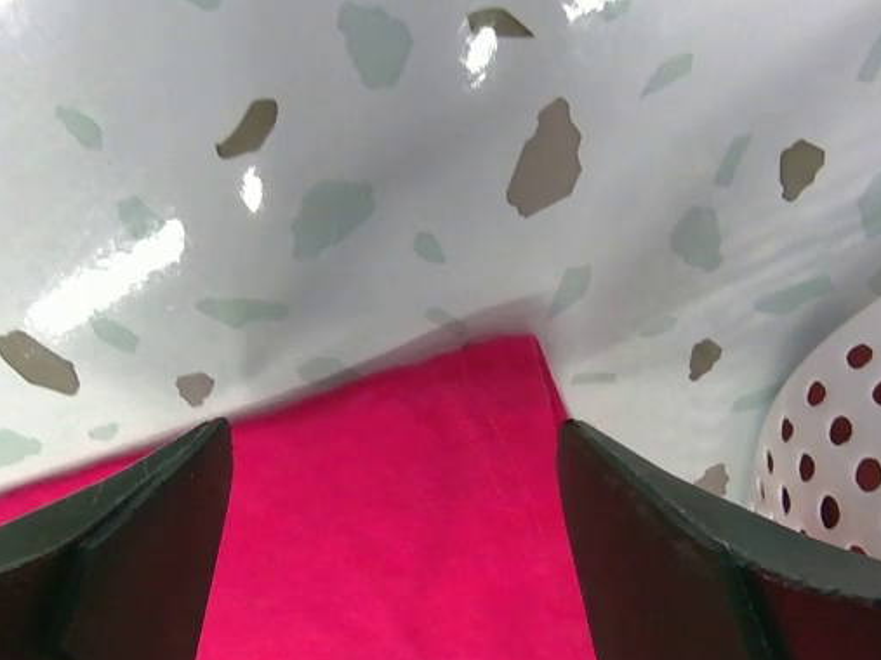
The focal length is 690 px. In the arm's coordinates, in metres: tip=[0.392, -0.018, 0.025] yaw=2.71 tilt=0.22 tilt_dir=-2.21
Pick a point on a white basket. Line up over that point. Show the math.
White basket: pixel (847, 466)
Spot straight below the gripper: (391, 393)
Offset right in the picture ~ 0.086 m
Offset up in the picture ~ 0.009 m, after correcting for the viewing angle (in raw pixels, the point is below the landing spot)
Picture right, in the arm's axes = (cos(yaw), sin(yaw)) = (cos(2.71), sin(2.71)) = (-0.908, 0.418)
Picture up, in the arm's axes = (-sin(yaw), cos(yaw)) = (-0.418, -0.908)
Move = offset right * picture right + offset up * picture up = 0.086 * (-0.908, 0.418) + 0.009 * (-0.418, -0.908) = (-0.082, 0.028) m
New position = tip + move = (0.392, -0.018) + (-0.082, 0.028) = (0.310, 0.010) m
Distance to move = sqrt((-0.082)**2 + 0.028**2) = 0.087 m
Lined up before the move (within 0.02 m)? 0.087 >= 0.02, so no
